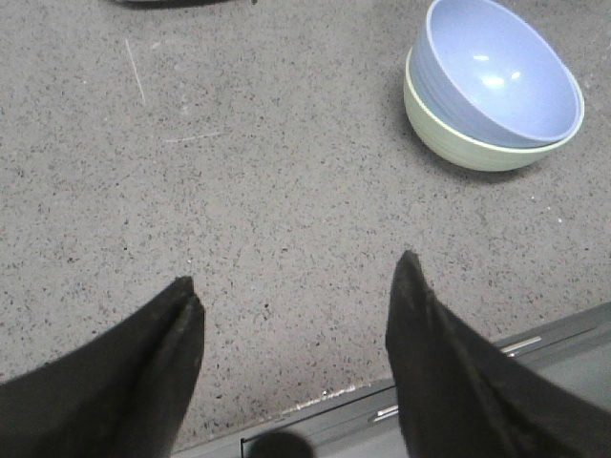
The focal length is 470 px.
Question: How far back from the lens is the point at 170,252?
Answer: Estimated at 31.5 cm.

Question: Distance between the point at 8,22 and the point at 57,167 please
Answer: Estimated: 17.3 cm.

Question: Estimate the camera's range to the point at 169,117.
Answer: Depth: 37.6 cm.

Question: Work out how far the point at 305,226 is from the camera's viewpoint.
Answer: Roughly 33.6 cm from the viewpoint.

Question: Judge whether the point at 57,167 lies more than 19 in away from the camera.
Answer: No

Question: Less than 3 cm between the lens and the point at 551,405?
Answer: No

